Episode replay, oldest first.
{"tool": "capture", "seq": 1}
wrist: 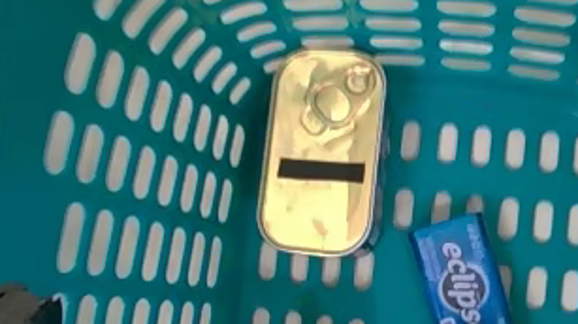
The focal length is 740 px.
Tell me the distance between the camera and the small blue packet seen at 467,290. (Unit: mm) 363 mm
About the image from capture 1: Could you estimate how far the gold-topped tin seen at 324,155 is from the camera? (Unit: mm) 353 mm
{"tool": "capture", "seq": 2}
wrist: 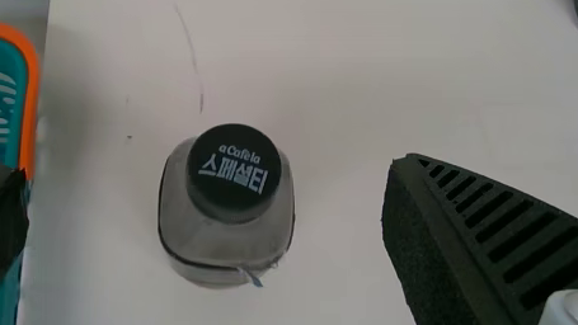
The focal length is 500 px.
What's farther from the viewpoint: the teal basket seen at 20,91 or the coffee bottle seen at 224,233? the teal basket
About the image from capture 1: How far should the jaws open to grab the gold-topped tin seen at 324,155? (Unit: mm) 56 mm
